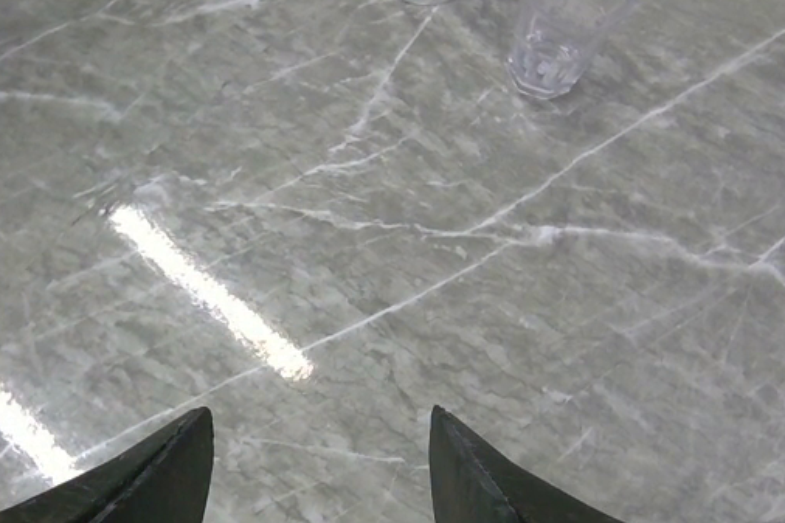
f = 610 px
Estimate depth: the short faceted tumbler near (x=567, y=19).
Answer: I'd estimate 0.425 m.
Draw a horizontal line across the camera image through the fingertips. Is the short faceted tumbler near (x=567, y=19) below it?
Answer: No.
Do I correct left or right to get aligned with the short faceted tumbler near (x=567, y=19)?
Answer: Right for the short faceted tumbler near (x=567, y=19).
